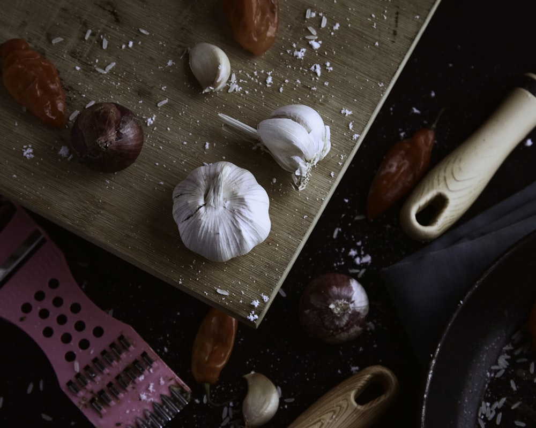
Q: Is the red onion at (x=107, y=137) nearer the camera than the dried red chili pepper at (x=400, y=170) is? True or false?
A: True.
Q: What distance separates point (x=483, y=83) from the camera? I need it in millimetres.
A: 532
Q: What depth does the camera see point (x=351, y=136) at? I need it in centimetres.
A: 46.2
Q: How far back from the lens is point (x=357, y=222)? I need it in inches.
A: 20.5
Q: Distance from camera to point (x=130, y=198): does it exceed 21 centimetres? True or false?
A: True.
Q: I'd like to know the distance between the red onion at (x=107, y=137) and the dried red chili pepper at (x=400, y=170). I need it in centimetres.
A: 18.4
